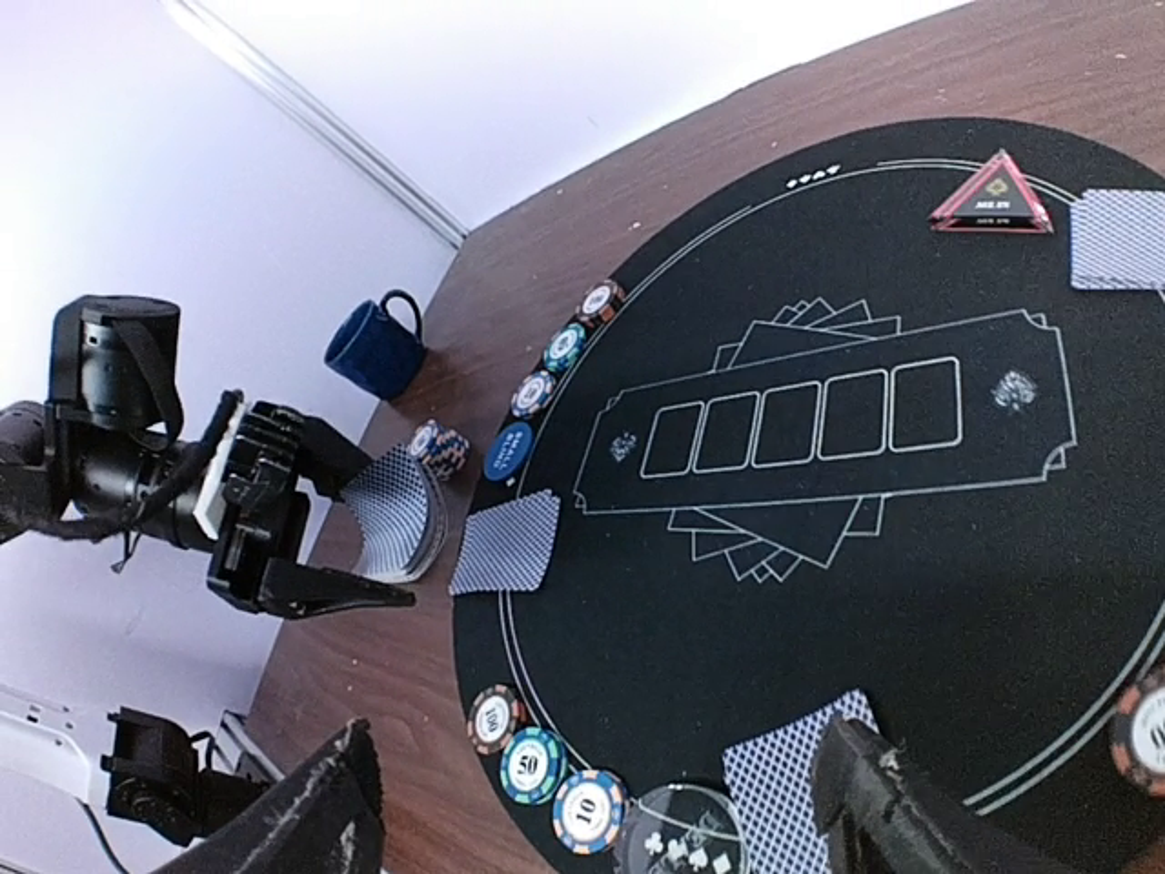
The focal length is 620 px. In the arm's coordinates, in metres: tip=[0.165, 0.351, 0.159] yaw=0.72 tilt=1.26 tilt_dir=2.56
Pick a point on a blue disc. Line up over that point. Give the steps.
Blue disc: pixel (512, 447)
Where the gripper would land: (872, 802)
Error right in the picture ≈ -0.193 m
Error up in the picture ≈ 0.272 m
Picture right, in the arm's axes = (cos(yaw), sin(yaw)) = (cos(0.72), sin(0.72)) = (0.752, 0.659)
Picture up, in the arm's axes = (-sin(yaw), cos(yaw)) = (-0.659, 0.752)
Move = error right × picture right + error up × picture up = -0.193 × (0.752, 0.659) + 0.272 × (-0.659, 0.752) = (-0.324, 0.077) m
Target = tip + move = (0.165, 0.351) + (-0.324, 0.077) = (-0.159, 0.428) m
Length of the move = √((-0.324)² + 0.077²) = 0.333 m
Lined up to begin with (within 0.02 m)? 0.333 ≥ 0.02, so no
